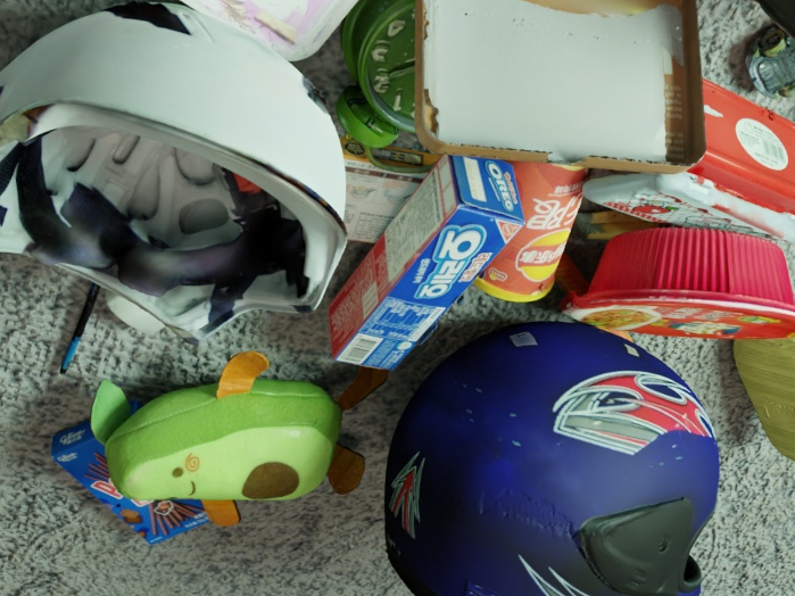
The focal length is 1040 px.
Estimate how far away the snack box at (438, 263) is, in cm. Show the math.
Edge pixels: (508, 162), (336, 359)
True span ≈ 19.1 cm
Span in pixels = √((508 - 336)² + (359 - 162)²) = 262 px
Distance from the camera = focal length × true span / span in pixels = 1040 × 19.1 / 262 = 75.8 cm
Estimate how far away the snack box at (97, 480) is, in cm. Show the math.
Edge pixels: (53, 435), (187, 531)
True span ≈ 14.6 cm
Span in pixels = √((187 - 53)² + (531 - 435)²) = 165 px
Distance from the camera = focal length × true span / span in pixels = 1040 × 14.6 / 165 = 92.0 cm
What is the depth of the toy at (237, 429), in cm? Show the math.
Edge pixels: (93, 434), (387, 373)
True span ≈ 25.1 cm
Span in pixels = √((387 - 93)² + (434 - 373)²) = 300 px
Distance from the camera = focal length × true span / span in pixels = 1040 × 25.1 / 300 = 87.0 cm
